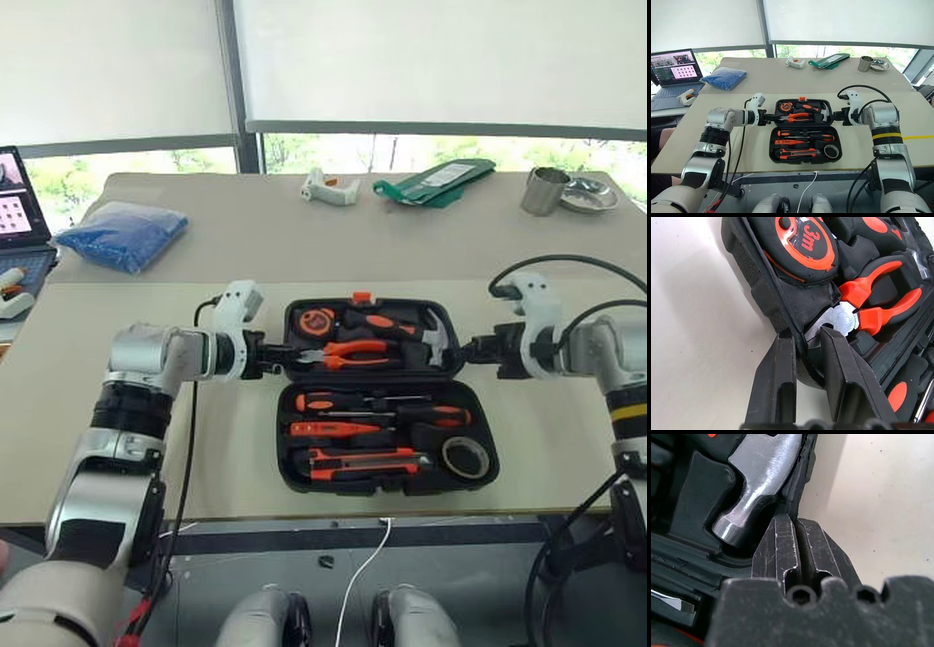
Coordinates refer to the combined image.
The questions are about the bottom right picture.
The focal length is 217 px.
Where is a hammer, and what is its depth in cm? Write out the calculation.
Pixel: (764, 463)
Endpoints: (734, 450), (786, 478)
Size in pixels = sqrt((786 - 734)^2 + (478 - 450)^2) = 59 px
True size: about 3.3 cm
Depth = focal length * true size / size in pixels = 217 * 3.3 / 59 = 12.1 cm
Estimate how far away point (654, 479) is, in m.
0.129
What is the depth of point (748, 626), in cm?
4.4
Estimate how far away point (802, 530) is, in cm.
8.7
